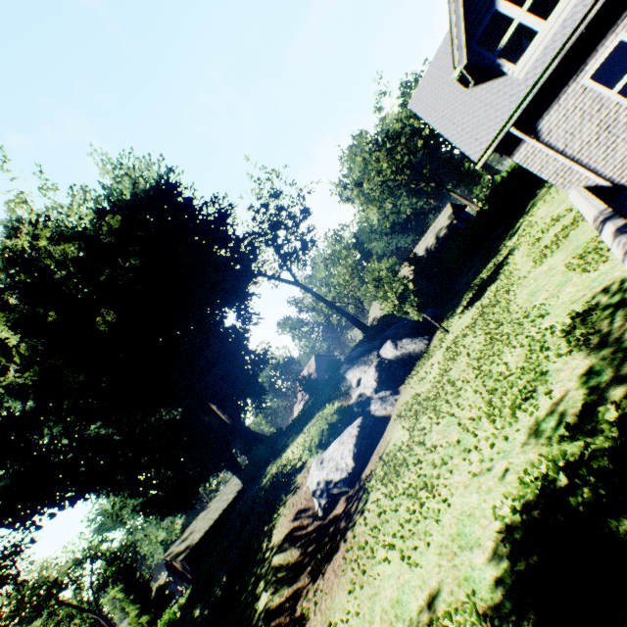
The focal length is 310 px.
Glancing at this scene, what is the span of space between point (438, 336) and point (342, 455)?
321 inches

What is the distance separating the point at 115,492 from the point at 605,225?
4568 cm

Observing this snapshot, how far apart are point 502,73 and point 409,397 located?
1130 centimetres

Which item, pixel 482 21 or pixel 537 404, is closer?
pixel 537 404

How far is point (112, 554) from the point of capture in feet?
179

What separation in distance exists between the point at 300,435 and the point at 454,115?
16.3m

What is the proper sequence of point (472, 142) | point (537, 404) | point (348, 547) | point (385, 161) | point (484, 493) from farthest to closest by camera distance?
point (385, 161), point (472, 142), point (348, 547), point (537, 404), point (484, 493)

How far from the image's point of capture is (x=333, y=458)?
40.1 feet

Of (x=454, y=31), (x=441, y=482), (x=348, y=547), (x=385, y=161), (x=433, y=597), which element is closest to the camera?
(x=433, y=597)

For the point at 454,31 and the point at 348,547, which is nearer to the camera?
the point at 348,547

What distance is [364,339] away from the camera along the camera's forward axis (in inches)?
894

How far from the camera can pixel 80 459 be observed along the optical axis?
21.4 m

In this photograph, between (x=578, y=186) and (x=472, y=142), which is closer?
(x=578, y=186)

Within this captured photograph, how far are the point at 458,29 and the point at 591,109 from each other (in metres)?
4.07

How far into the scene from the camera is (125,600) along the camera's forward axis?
51250mm

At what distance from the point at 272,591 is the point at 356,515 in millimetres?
3245

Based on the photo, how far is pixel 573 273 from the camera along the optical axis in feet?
23.6

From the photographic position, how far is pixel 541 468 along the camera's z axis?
157 inches

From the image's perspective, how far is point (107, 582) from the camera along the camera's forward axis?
4275cm

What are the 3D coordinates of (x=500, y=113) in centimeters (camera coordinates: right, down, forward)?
(541, -581, 909)

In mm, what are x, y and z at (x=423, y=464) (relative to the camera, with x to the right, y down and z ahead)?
(2534, 3480, 7207)

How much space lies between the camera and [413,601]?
14.5 feet

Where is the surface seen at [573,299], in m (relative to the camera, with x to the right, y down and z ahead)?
(5.31, -0.29, 6.40)
